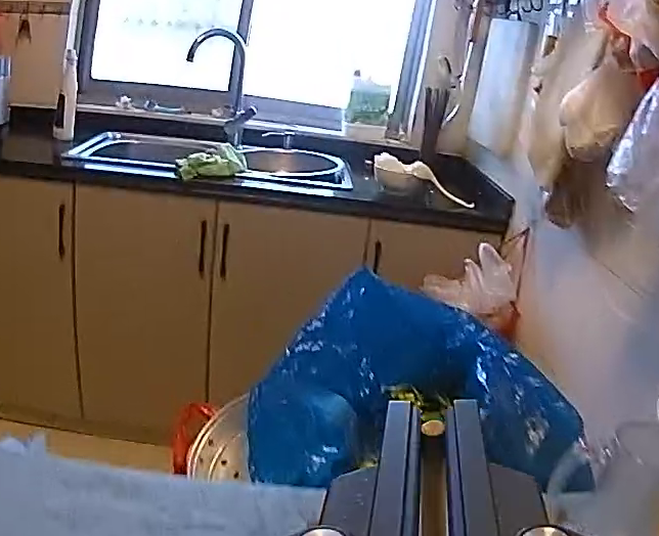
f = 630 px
Give me the direct distance from the spot at 611,64 to the spot at 422,349. In cm, please. No need to be exact. Use a full sentence. A straight line from the spot at 611,64 to the spot at 422,349 would be 53 cm long.
How far does the camera sit from the spot at 611,64? In cm, please. No need to be exact. Use a full sentence. The spot at 611,64 appears at a camera distance of 87 cm.
Compute the depth of the spot at 486,474 in camera coordinates. In cm, please. No need to be exact. Use a full sentence. The spot at 486,474 lies at roughly 9 cm from the camera.
Compute the norm of the vector from the spot at 3,284 to the spot at 508,215. In cm, please. No need to be exact. Use a full sentence. The estimated distance from the spot at 508,215 to the spot at 3,284 is 132 cm.
Of the two, the spot at 422,349 and the spot at 118,131, which is closest to the camera? Use a full sentence. Between the spot at 422,349 and the spot at 118,131, the one more in the foreground is the spot at 422,349.
Based on this photo, what's the distance between the spot at 486,474 and the spot at 118,131? In cm, please. No need to be exact. Reply in plain English. Straight-line distance, the spot at 486,474 to the spot at 118,131: 196 cm.
Find the depth of the spot at 508,215. In cm, please. No need to be exact. Use a full sentence. The spot at 508,215 lies at roughly 148 cm from the camera.
